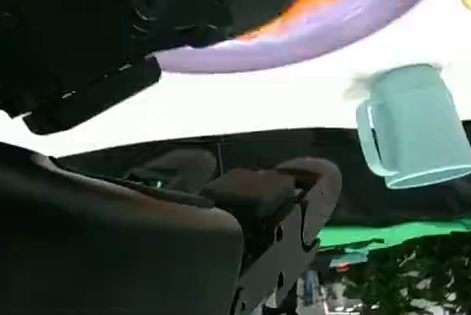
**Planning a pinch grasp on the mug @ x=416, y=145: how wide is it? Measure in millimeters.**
Around 88 mm, I'd say.

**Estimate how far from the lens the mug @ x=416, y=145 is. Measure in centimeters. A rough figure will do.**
It's about 38 cm away.

